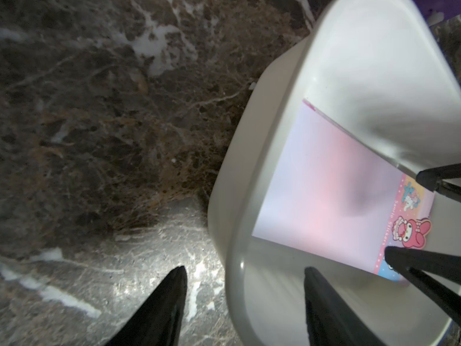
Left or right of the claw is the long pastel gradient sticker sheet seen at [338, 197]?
Right
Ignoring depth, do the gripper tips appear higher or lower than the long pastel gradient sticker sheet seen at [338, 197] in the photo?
Lower
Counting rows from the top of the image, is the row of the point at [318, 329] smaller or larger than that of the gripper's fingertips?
Larger
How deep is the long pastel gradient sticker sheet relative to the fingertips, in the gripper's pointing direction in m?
0.078 m
